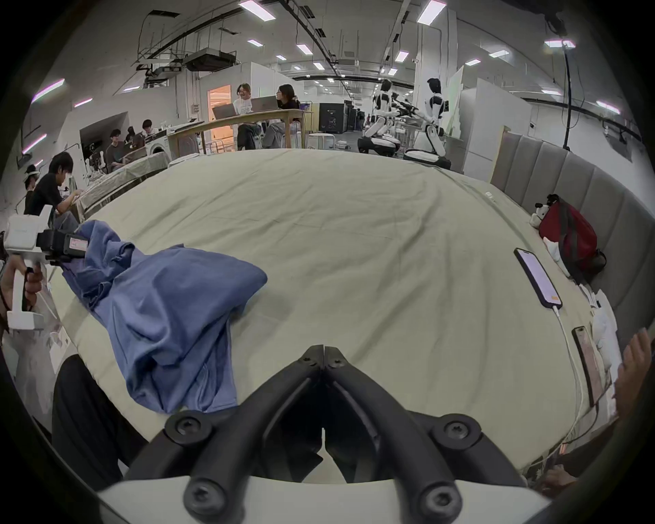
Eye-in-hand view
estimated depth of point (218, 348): 14.8 cm
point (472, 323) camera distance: 17.5 cm
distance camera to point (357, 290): 21.0 cm
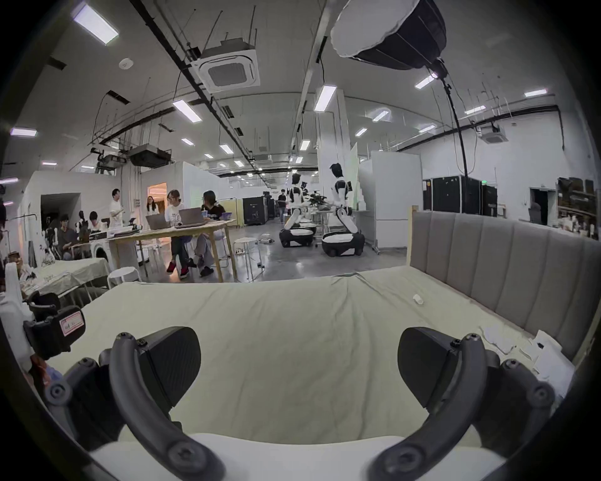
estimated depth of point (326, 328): 53.2 cm
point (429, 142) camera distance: 528.3 cm
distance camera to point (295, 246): 367.8 cm
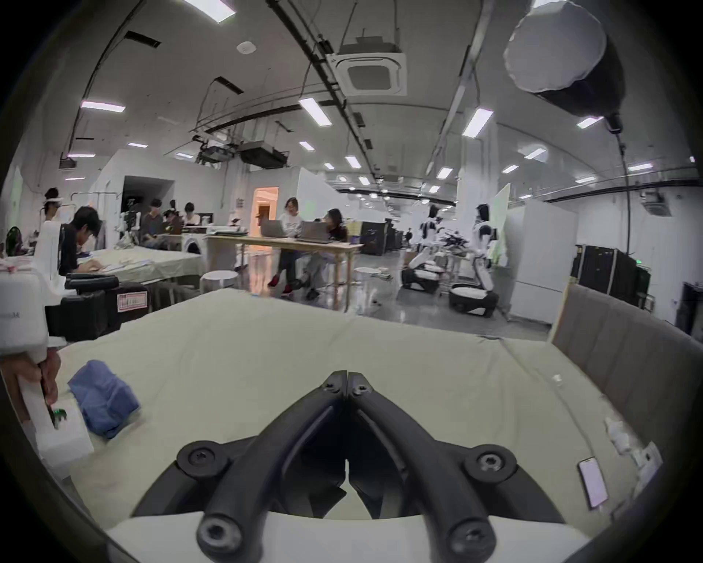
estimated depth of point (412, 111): 471.1 cm
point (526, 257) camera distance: 221.8 cm
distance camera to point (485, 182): 449.8 cm
